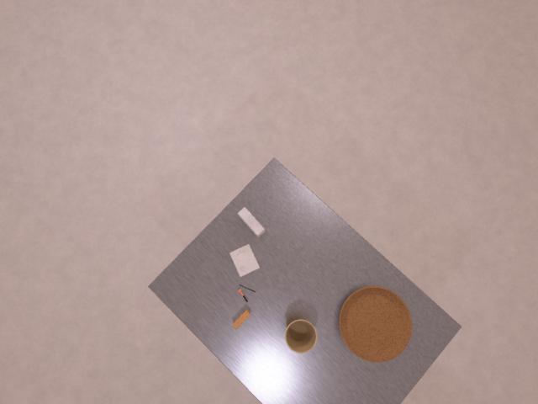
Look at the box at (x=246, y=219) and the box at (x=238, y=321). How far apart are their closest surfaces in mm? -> 209
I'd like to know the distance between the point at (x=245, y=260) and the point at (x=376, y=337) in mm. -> 434
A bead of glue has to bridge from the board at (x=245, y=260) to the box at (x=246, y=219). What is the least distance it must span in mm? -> 33
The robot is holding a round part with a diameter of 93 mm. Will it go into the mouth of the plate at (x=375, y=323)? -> yes
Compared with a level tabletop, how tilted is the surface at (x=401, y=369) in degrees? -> 0
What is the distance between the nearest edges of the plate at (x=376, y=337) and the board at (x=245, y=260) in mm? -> 260
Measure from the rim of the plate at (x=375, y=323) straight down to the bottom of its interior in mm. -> 16
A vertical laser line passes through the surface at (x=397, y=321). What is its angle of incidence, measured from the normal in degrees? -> 2
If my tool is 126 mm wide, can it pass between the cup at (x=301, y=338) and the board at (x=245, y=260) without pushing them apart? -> yes
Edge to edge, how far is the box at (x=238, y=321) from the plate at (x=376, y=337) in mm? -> 251
